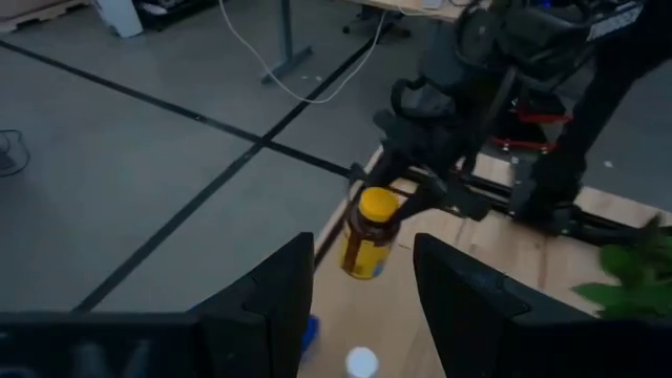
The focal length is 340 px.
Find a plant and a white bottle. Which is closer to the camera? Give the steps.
Plant: pixel (637, 263), depth ~ 26.2 cm
White bottle: pixel (362, 360), depth ~ 43.0 cm
Compare the depths: 26.2 < 43.0
Answer: plant
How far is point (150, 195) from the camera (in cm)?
189.9
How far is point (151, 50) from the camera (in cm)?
311.8
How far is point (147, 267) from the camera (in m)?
1.59
